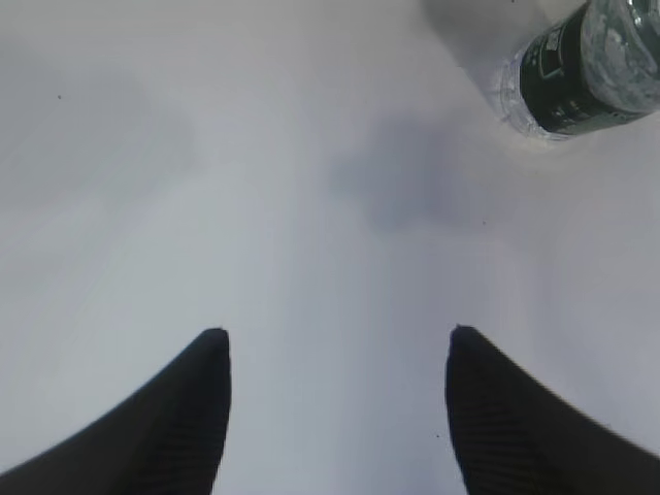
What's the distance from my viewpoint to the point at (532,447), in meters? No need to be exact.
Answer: 0.08
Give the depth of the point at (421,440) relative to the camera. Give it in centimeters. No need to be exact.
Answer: 29
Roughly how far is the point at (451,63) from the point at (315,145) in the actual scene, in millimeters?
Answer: 90
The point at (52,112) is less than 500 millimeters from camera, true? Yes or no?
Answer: yes
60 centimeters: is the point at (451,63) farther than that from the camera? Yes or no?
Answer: no
